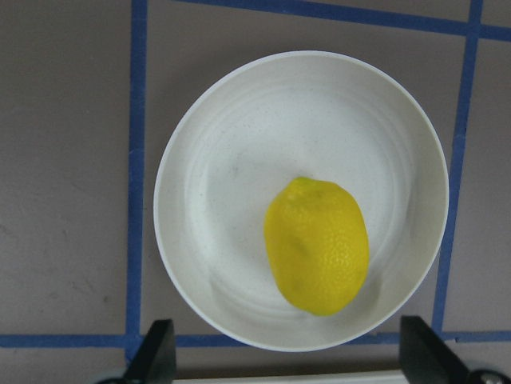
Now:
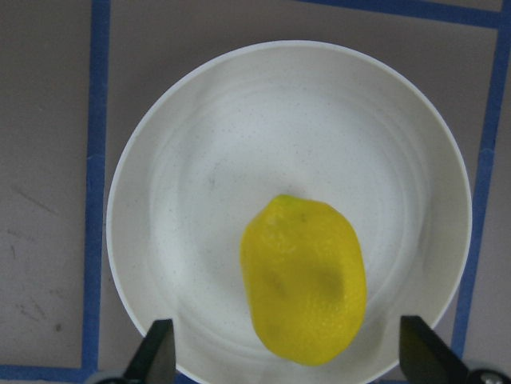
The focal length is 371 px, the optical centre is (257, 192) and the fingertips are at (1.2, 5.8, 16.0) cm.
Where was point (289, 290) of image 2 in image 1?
[310, 251]
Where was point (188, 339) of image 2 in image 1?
[219, 302]
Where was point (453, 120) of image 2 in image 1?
[431, 112]
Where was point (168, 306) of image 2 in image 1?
[201, 275]
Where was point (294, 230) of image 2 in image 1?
[312, 204]
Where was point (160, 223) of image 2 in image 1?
[193, 206]
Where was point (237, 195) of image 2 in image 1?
[257, 180]
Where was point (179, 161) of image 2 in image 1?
[208, 152]
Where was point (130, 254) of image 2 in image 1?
[171, 233]
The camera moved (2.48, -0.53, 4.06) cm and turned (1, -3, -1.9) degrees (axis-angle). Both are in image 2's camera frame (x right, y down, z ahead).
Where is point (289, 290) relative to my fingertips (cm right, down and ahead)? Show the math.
Same point in image 1: (310, 251)
Lens distortion: small
Corrected for the turn = (310, 251) rotated by (-1, 3, 1.9) degrees = (328, 260)
Shift in x = 328 - 289 = 39 px
Pixels from centre = 328 - 257 = 71 px
Depth = (focal length · move right - pixels from centre · move ahead) / shift = (371 · 2.48 - 71 · 4.06) / 39 = (920.08 - 288.26) / 39 = 631.82 / 39 = 16.2 cm
Right of the camera = (x - centre x) · depth / focal length = (289 - 257) · 16.2 / 371 = 1.4 cm
Down from the camera = (y - centre y) · depth / focal length = (290 - 192) · 16.2 / 371 = 4.3 cm
From the fingertips = (right, down, depth) - fingertips = (1.4, 4.3, 16.2) - (1.2, 5.8, 16.0) = (0.2, -1.5, 0.2) cm
Would the fingertips close on that exact spot? maybe
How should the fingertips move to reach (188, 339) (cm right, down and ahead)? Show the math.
Same point in image 1: (219, 302)
Lens distortion: small
Corrected for the turn = (219, 302) rotated by (-1, 3, 1.9) degrees = (235, 308)
Shift in x = 235 - 188 = 47 px
Pixels from centre = 235 - 257 = -22 px
Depth = (focal length · move right - pixels from centre · move ahead) / shift = (371 · 2.48 - (-22) · 4.06) / 47 = (920.08 - (-89.32)) / 47 = 1009.4 / 47 = 21.5 cm
Right of the camera = (x - centre x) · depth / focal length = (188 - 257) · 21.5 / 371 = -4.0 cm
Down from the camera = (y - centre y) · depth / focal length = (339 - 192) · 21.5 / 371 = 8.5 cm
From the fingertips = (right, down, depth) - fingertips = (-4.0, 8.5, 21.5) - (1.2, 5.8, 16.0) = (-5.2, 2.7, 5.5) cm
Would the fingertips close on that exact spot? no
